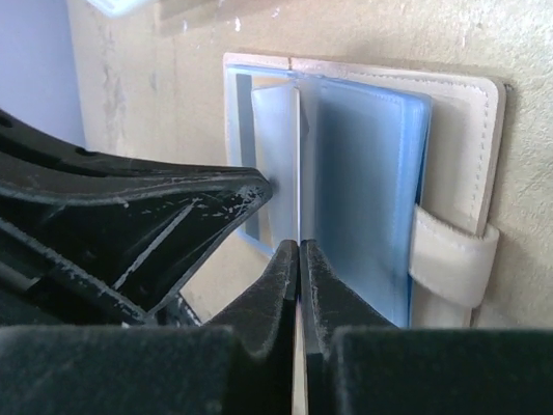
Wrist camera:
Operator: Depth estimate for point (342, 213), please. Give it in inches. Leave out the unit.
Robot: 6.7
Operator: Which is at a greater distance from the camera, point (287, 146) or point (14, 182)?
Robot: point (287, 146)
Operator: Which has more distance from the camera: point (145, 275) or point (375, 305)?
Robot: point (145, 275)
Operator: If I'm looking through this camera, how far away is point (334, 119) in inches? Leave out the unit.
Robot: 6.5
Operator: Length of the straight line joining point (342, 213) and point (287, 146) in inches? Leave out the unit.
Robot: 1.5
